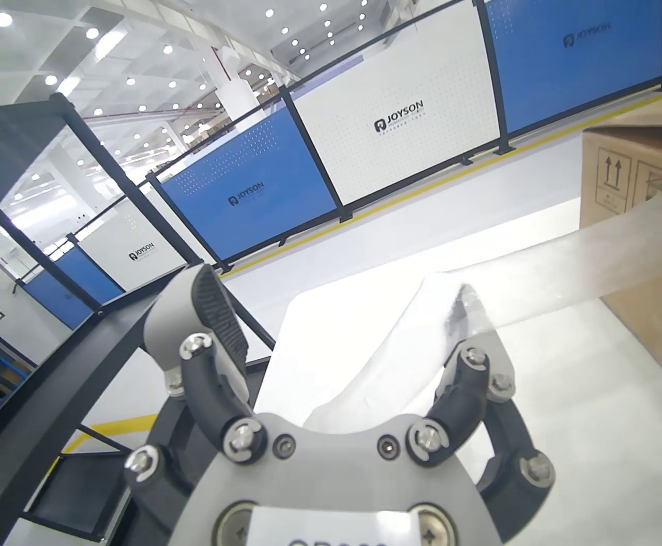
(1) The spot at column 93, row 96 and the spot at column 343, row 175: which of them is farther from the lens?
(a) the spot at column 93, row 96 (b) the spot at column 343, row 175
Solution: (a)
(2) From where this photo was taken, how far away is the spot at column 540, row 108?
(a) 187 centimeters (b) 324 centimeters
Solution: (a)
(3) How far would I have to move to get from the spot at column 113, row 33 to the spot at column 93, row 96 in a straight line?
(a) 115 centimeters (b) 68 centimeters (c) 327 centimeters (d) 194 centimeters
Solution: (a)
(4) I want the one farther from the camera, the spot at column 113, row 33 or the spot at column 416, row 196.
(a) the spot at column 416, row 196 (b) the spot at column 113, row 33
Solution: (b)
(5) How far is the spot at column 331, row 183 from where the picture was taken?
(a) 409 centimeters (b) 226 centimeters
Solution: (b)
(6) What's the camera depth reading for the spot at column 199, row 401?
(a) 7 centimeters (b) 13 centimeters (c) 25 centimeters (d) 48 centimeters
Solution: (a)
